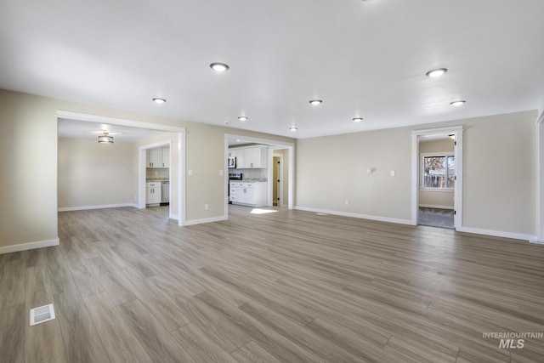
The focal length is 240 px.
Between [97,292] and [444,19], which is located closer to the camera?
[444,19]

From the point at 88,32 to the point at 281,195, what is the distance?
26.9 feet

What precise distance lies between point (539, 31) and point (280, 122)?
417 centimetres

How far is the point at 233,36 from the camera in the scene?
207cm

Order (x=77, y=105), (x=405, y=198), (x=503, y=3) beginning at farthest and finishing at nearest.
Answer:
1. (x=405, y=198)
2. (x=77, y=105)
3. (x=503, y=3)

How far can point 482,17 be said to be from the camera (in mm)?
1809

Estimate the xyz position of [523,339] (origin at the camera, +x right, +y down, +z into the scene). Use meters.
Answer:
(1.85, 1.16, 1.75)

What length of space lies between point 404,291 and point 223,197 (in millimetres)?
4696

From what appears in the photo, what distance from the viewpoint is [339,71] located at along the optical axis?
9.15ft

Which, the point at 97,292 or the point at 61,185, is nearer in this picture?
the point at 97,292

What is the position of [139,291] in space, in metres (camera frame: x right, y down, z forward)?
(-1.36, 1.12, 2.44)

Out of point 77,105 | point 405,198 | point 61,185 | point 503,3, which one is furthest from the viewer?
point 61,185

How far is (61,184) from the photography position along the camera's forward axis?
7633 millimetres

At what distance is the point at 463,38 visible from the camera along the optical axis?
2084 millimetres

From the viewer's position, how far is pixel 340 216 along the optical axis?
6.95m

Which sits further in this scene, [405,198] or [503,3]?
[405,198]

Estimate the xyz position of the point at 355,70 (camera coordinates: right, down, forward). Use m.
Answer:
(0.97, -1.28, 2.76)

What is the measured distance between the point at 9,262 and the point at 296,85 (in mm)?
4522

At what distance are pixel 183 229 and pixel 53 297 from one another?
9.37 ft

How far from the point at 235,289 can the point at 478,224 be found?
5243mm

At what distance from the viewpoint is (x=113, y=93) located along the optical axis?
3.53m

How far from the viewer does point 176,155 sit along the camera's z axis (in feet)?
20.3

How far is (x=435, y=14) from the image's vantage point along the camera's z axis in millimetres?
1771
